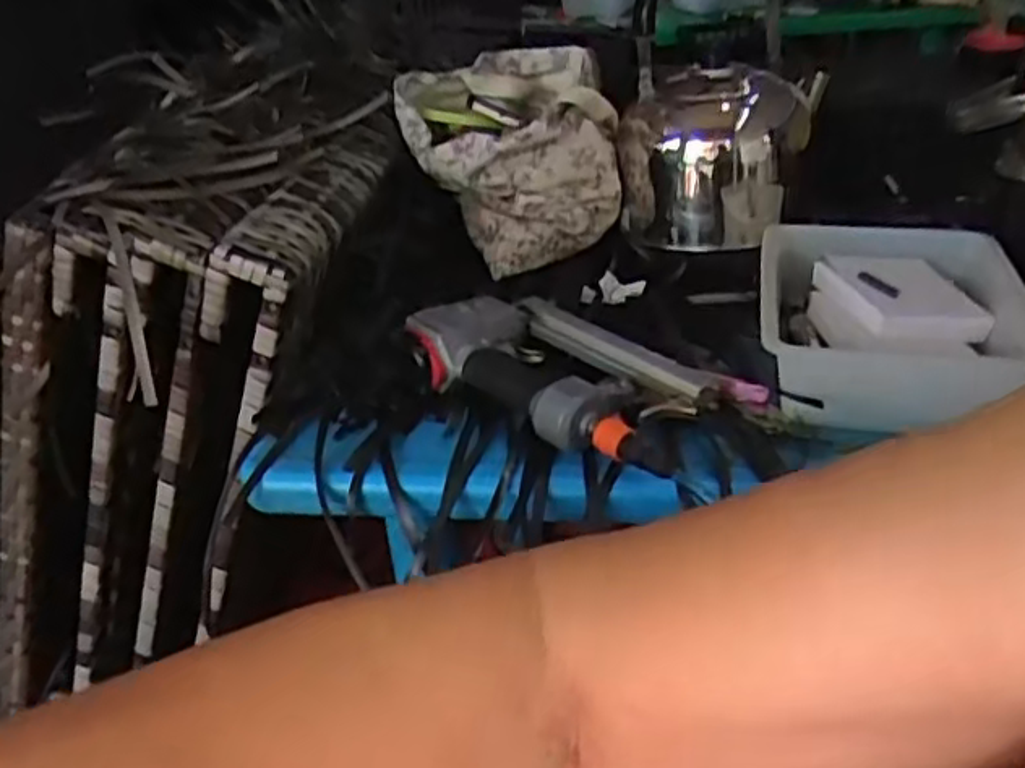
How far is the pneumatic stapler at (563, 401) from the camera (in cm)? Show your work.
Endpoints: (436, 306), (683, 413)
Actual size ≈ 22.3 cm
Size in the image = √((683 − 436)² + (413 − 306)²) = 269 px
Focal length ≈ 920 px
Depth = focal length × actual size ÷ size in the image = 920 × 22.3 ÷ 269 = 76.3 cm
